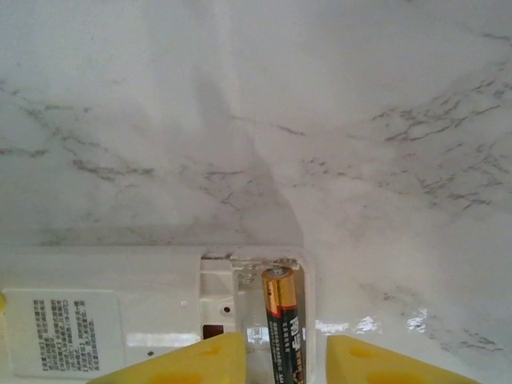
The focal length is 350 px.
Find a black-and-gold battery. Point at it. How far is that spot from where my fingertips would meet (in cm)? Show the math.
Where the fingertips would meet: pixel (286, 351), depth ≈ 9.3 cm
Black-and-gold battery: pixel (285, 332), depth ≈ 11.1 cm
Ahead = object depth − fingertip depth = 11.1 − 9.3 = 1.8 cm
Right of the fingertips ≈ 0.0 cm
Down from the fingertips ≈ 0.1 cm
Distance = √(ahead² + right² + down²) = √(1.8² + 0.0² + 0.1²) = 1.8 cm
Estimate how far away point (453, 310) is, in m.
0.12
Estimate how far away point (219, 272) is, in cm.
11.2
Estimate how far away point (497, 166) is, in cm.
11.5
